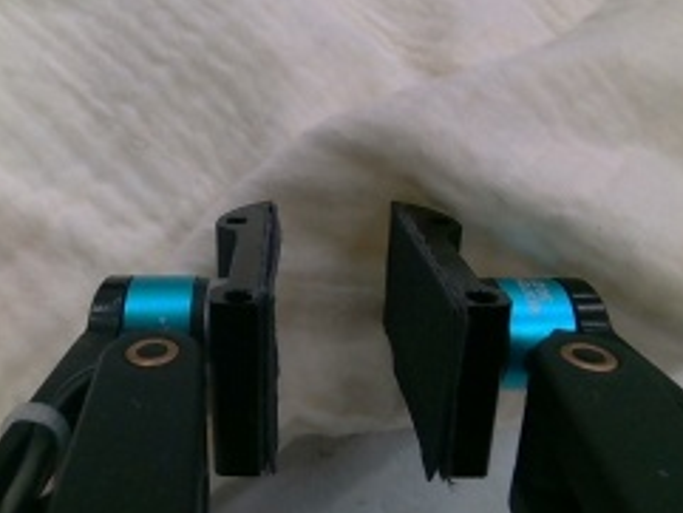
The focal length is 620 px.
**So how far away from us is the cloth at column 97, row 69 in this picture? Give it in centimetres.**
13.1 centimetres

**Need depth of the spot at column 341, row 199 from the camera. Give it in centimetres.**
10.2 centimetres

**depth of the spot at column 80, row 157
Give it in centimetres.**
12.2 centimetres

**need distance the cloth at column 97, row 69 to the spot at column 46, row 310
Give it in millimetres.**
58 millimetres

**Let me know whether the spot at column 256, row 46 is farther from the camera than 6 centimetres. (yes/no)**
Yes

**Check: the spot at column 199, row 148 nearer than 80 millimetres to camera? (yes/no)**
No

